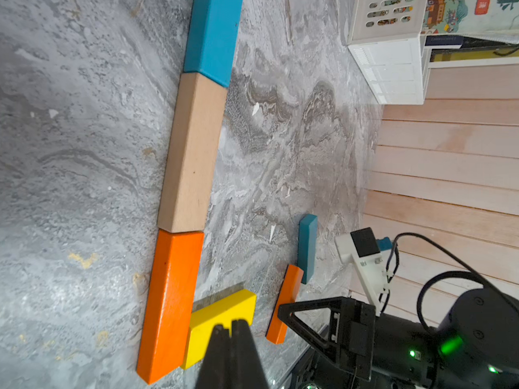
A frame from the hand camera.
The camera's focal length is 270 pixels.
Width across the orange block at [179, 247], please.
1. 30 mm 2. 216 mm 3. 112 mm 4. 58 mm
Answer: 1
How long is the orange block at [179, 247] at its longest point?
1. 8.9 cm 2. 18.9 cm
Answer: 1
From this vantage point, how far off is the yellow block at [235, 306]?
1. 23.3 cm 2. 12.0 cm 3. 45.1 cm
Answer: 1
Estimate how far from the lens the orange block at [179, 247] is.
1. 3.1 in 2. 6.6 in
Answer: 2
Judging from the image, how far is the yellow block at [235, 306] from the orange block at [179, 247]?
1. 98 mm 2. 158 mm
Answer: 1
